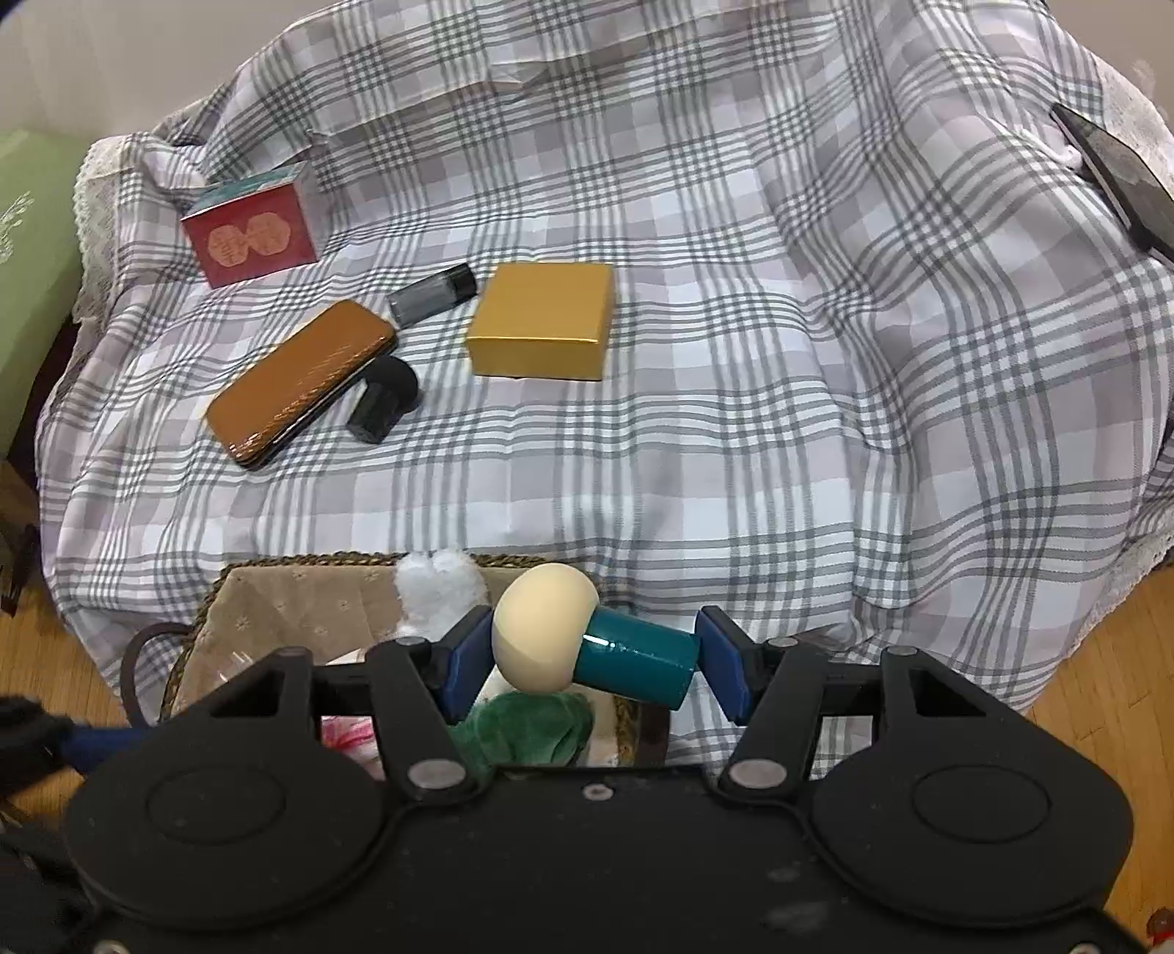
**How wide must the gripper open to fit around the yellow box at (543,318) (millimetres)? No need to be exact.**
90

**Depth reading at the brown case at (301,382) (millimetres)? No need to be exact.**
339

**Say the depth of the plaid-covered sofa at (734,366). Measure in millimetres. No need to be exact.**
339

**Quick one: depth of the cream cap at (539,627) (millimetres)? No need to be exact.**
123

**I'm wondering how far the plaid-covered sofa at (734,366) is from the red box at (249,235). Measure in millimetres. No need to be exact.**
472

